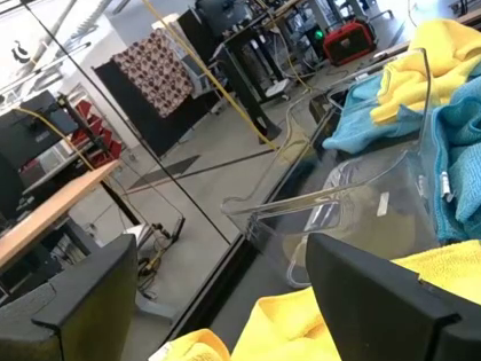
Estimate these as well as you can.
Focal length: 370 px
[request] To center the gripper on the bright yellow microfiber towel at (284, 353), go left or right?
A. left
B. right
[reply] B.
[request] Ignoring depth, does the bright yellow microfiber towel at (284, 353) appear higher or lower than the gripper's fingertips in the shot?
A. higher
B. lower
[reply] B.
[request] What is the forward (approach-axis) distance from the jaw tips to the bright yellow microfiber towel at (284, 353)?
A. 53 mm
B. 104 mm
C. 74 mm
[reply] B.
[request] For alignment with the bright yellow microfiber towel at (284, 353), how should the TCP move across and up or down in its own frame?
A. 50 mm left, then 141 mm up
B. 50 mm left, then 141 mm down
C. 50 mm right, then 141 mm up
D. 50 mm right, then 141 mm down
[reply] D.
